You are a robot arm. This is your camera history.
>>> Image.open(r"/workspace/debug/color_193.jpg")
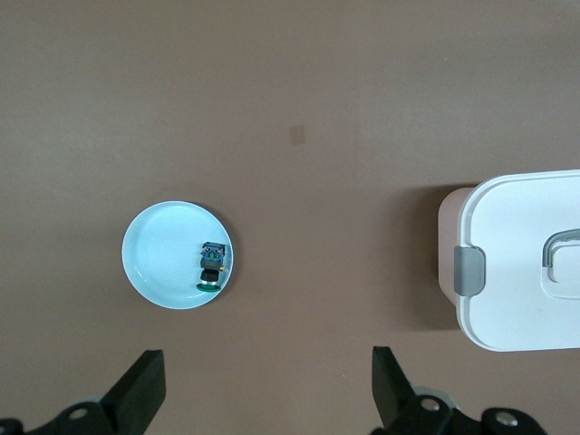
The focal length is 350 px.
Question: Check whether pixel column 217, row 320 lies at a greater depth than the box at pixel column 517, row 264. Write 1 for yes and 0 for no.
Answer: 1

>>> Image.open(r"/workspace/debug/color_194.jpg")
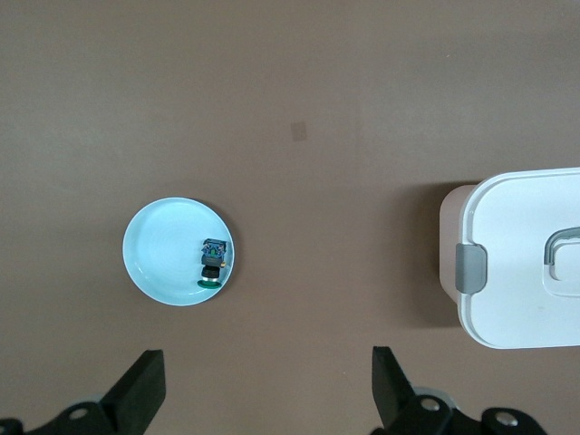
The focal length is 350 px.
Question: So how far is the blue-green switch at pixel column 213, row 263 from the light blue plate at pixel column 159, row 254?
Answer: 10.4 cm

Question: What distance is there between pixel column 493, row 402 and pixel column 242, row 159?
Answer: 63.3 cm

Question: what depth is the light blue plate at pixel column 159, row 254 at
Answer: 60.0 cm

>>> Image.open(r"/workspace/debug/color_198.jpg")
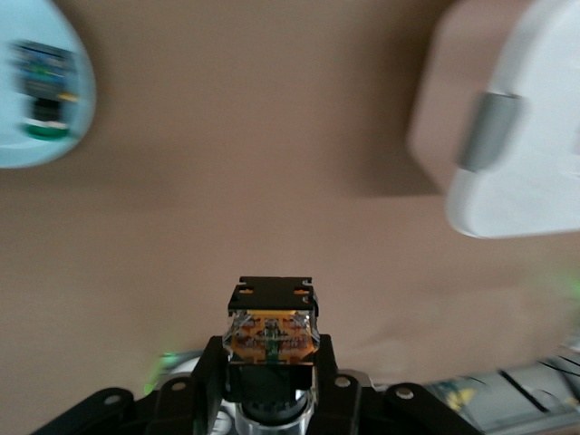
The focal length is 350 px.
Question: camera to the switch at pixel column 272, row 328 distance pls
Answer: 13.2 cm

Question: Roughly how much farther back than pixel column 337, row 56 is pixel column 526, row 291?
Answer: 37.2 cm

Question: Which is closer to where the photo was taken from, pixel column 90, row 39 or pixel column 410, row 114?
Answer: pixel column 90, row 39

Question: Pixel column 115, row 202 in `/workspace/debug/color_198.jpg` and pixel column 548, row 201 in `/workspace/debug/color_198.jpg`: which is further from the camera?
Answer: pixel column 115, row 202 in `/workspace/debug/color_198.jpg`

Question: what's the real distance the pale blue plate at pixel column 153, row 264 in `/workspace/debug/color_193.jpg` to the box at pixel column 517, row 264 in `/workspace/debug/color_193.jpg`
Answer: 54.9 cm

